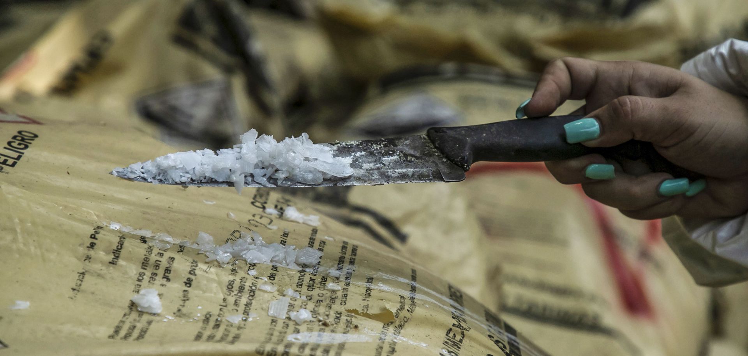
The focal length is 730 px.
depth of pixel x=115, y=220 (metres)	0.360
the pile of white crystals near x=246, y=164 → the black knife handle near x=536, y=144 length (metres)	0.152
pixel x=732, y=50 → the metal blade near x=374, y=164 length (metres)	0.215
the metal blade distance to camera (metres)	0.368
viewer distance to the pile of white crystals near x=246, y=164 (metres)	0.357
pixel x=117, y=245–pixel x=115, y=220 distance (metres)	0.019
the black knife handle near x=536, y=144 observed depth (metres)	0.385
